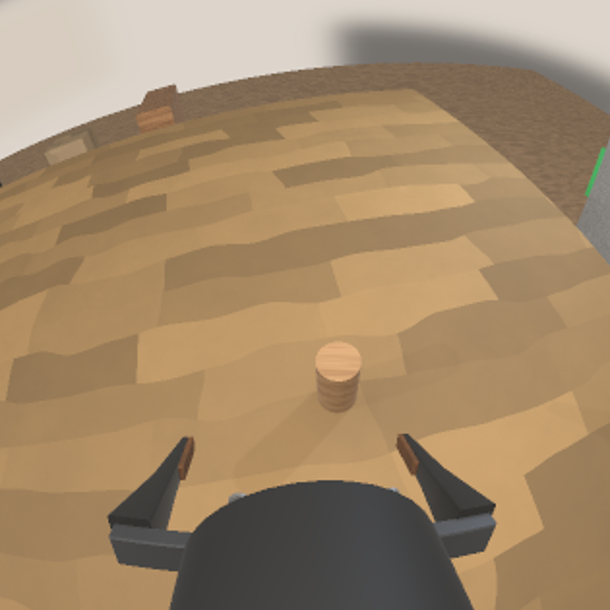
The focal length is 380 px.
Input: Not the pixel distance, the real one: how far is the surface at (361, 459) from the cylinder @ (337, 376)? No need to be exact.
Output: 65mm.
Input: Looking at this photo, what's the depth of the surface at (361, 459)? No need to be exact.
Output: 243mm.
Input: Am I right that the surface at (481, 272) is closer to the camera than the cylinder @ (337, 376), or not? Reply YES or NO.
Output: NO.
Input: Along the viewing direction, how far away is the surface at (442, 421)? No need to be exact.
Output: 257mm.
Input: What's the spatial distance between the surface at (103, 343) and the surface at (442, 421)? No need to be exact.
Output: 304mm.
